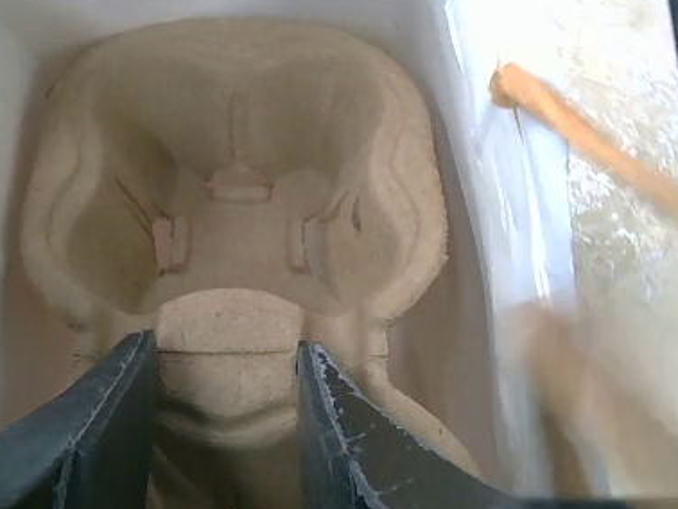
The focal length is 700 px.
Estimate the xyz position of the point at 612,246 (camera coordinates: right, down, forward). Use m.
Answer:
(0.133, -0.004, 0.357)

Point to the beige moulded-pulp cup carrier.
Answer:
(235, 187)

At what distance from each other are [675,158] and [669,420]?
0.123m

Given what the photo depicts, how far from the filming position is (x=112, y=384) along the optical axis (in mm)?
109

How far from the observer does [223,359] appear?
139mm

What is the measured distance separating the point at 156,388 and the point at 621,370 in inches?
10.40

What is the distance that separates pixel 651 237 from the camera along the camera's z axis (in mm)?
349

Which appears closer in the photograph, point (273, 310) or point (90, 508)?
point (90, 508)

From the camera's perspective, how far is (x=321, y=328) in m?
0.142

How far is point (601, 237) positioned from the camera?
14.16 inches

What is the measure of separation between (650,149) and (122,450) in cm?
32.2

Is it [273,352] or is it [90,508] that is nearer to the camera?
[90,508]

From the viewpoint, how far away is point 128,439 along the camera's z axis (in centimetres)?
11.2

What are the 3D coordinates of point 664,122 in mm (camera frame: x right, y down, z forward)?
(159, -65, 358)

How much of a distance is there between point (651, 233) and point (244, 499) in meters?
0.274

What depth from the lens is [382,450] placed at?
3.46 inches

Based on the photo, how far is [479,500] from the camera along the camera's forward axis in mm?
71
